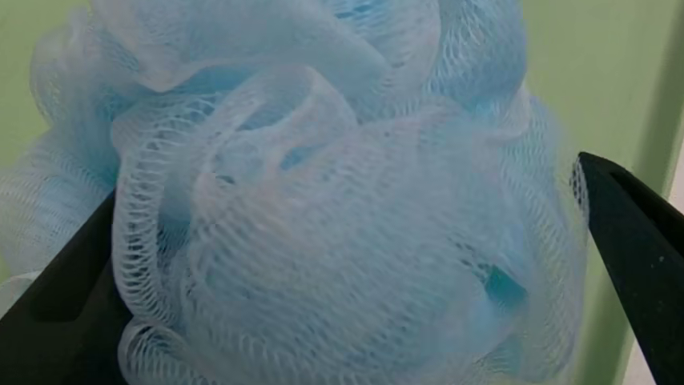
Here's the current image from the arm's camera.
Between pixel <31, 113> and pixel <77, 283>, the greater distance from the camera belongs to pixel <31, 113>.
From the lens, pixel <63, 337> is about 7.1 cm away.
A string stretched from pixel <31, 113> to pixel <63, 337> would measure 13.6 cm.
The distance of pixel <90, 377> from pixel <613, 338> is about 15.3 cm.
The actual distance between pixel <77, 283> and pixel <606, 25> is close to 20.0 cm.
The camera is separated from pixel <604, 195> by 10.7 cm.
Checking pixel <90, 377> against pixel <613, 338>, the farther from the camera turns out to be pixel <613, 338>.
